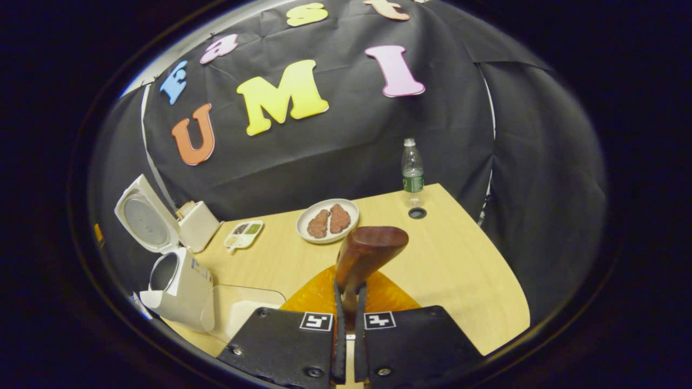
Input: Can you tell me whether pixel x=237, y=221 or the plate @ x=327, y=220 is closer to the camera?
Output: The plate @ x=327, y=220.
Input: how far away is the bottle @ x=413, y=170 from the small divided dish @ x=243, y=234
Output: 613mm.
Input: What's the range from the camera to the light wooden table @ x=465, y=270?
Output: 254mm.
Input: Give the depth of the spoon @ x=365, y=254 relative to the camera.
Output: 76mm.
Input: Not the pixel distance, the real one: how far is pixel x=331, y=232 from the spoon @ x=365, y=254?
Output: 396mm.
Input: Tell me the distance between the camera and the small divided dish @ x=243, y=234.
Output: 541mm.
